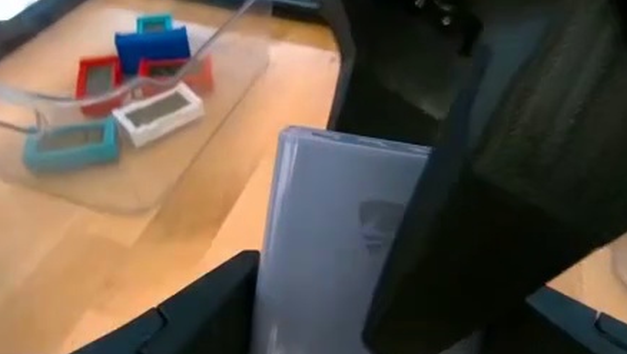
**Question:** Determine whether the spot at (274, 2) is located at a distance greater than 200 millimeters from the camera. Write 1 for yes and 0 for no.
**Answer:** 1

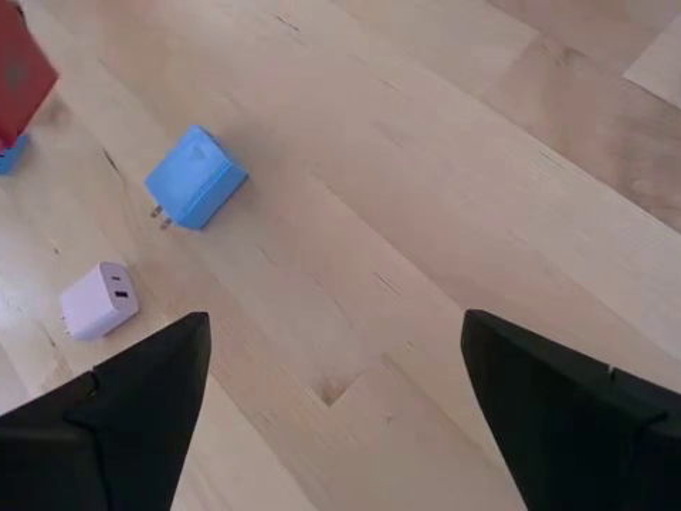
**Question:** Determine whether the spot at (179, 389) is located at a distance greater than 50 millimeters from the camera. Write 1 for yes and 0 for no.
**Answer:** 1

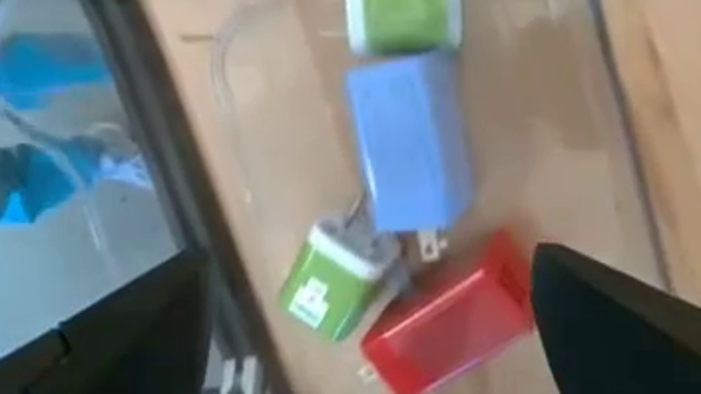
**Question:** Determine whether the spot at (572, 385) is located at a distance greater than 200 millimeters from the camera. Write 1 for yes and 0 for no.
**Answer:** 0

